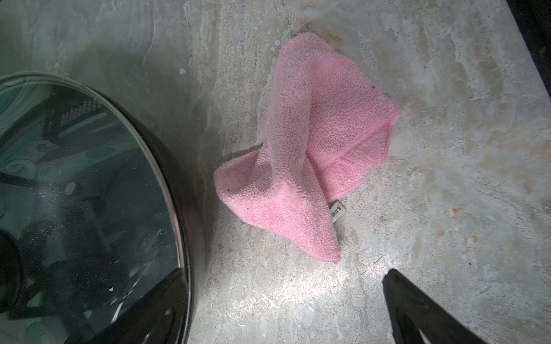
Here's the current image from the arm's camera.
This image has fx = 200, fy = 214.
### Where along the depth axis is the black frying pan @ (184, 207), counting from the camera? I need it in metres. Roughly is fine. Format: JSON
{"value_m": 0.17}

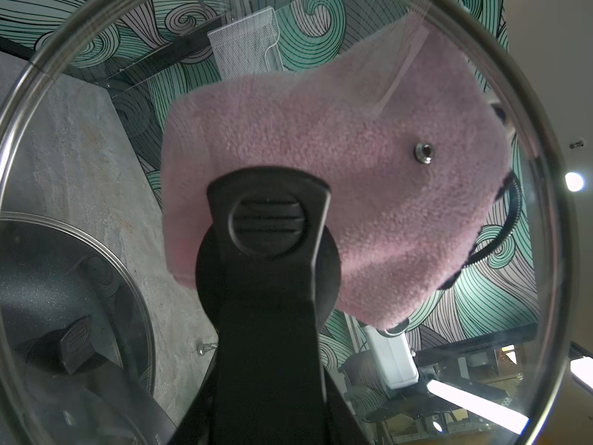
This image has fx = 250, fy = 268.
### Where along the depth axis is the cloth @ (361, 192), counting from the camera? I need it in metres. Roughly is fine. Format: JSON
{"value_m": 0.11}

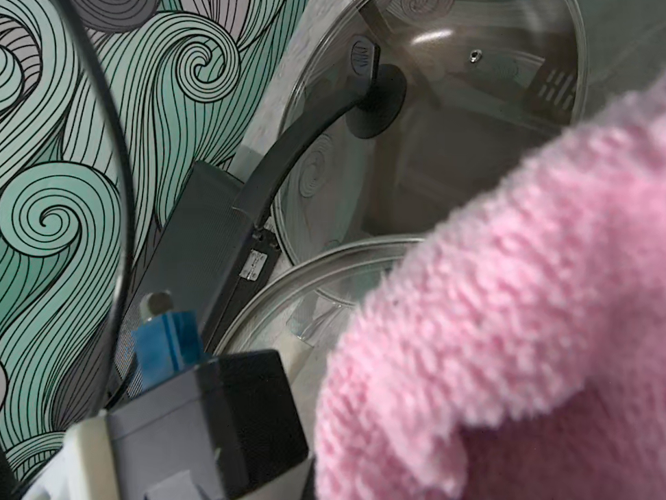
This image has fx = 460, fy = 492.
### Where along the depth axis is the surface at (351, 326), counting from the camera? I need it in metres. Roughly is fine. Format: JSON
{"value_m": 0.07}

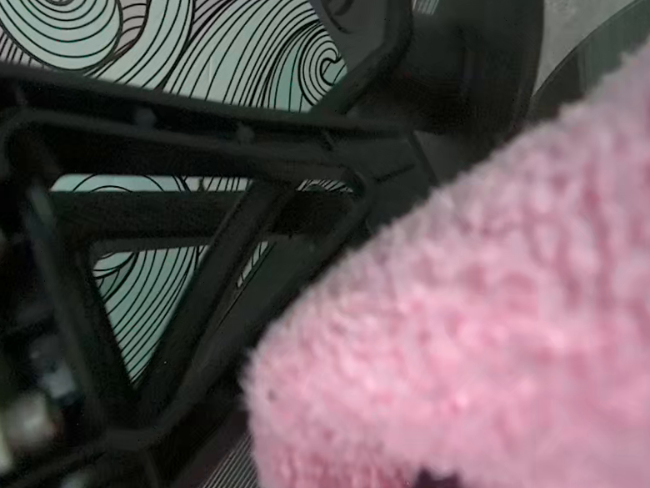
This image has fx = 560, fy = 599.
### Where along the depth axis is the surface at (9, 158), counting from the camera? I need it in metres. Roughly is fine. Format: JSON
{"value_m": 0.07}

